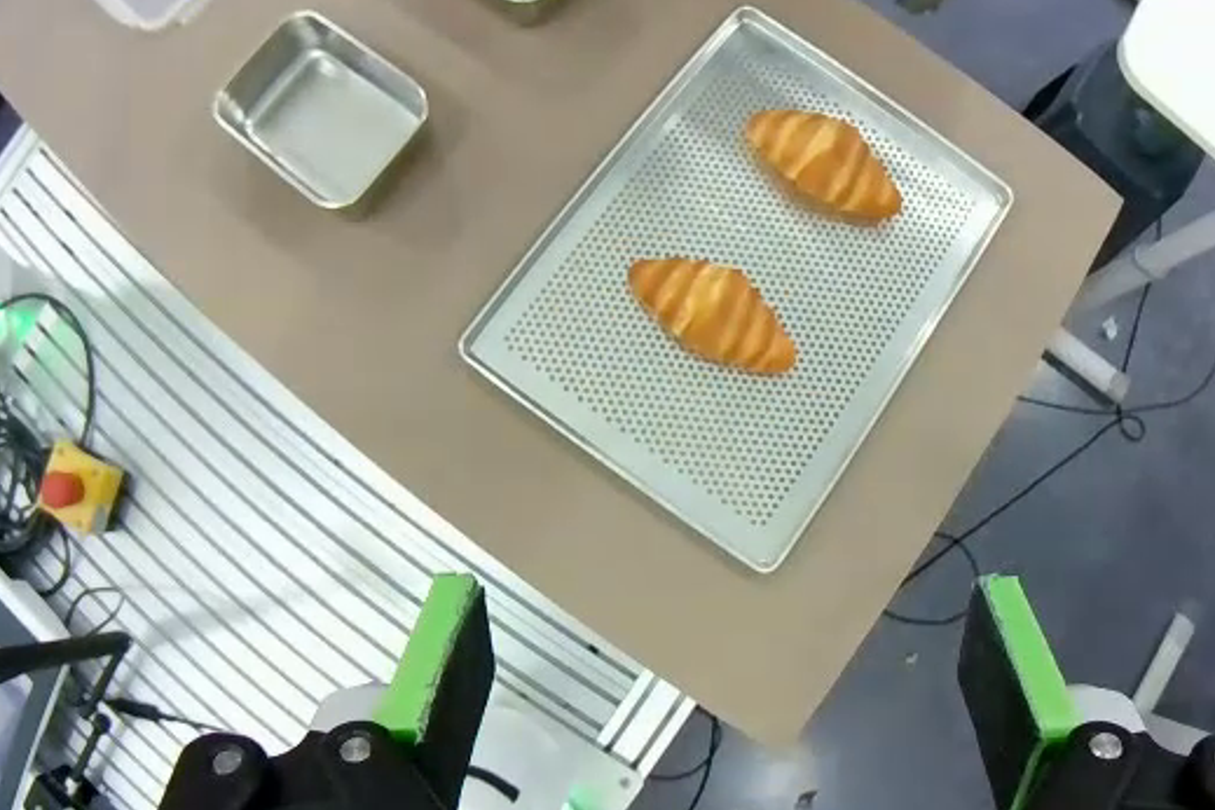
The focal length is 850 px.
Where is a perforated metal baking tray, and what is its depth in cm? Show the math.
Position in the image: (684, 441)
Endpoints: (595, 172), (896, 390)
Span in pixels = √((896 - 595)² + (390 - 172)²) = 372 px
Real span ≈ 31.0 cm
Depth = focal length × real span / span in pixels = 850 × 31.0 / 372 = 70.8 cm
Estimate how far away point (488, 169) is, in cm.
68.9
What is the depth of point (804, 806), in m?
1.459
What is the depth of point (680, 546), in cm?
65.1
